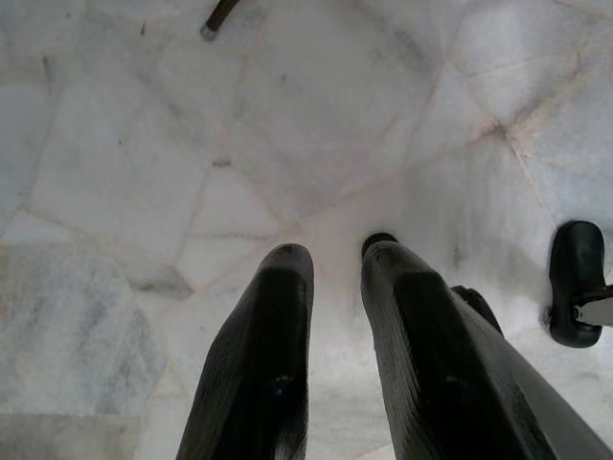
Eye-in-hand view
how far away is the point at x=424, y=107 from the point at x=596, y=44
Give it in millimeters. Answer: Straight line: 282 mm.
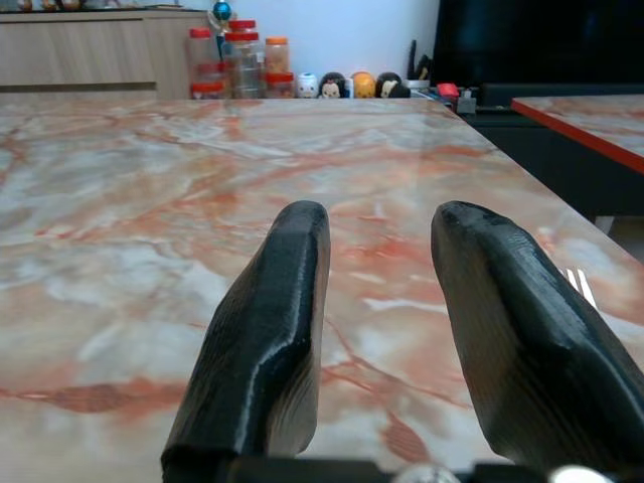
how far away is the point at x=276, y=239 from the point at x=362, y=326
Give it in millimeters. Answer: Straight line: 167 mm.
